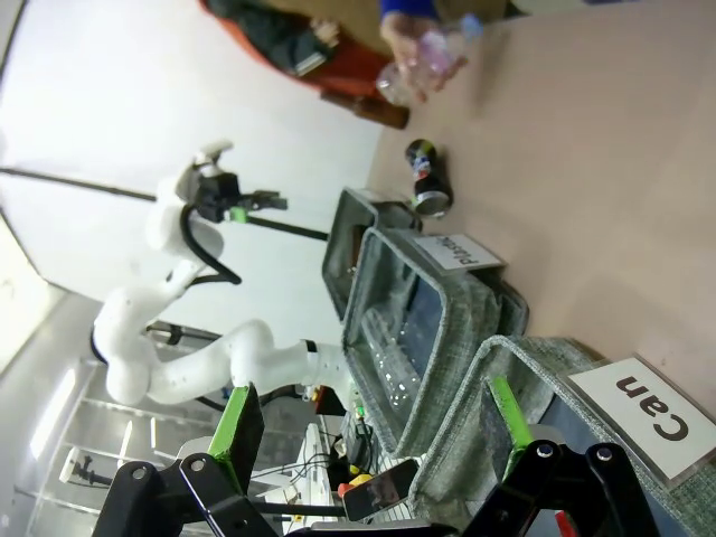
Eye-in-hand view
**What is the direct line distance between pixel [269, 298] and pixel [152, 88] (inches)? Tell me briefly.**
The Euclidean distance from pixel [269, 298] to pixel [152, 88] measures 39.7in.

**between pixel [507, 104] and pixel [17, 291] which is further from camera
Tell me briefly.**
Comparing pixel [507, 104] with pixel [17, 291], the object at greater depth is pixel [17, 291].

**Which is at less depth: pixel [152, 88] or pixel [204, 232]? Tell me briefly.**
Comparing pixel [152, 88] with pixel [204, 232], the nearer to the camera is pixel [204, 232].

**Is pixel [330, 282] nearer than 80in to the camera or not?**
yes

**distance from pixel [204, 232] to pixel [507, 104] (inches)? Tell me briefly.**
distance from pixel [204, 232] to pixel [507, 104] is roughly 24.1in

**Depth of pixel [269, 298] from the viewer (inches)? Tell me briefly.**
The camera is separated from pixel [269, 298] by 70.4in.

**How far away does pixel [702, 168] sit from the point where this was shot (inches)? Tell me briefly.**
In camera coordinates, pixel [702, 168] has a depth of 8.8in.

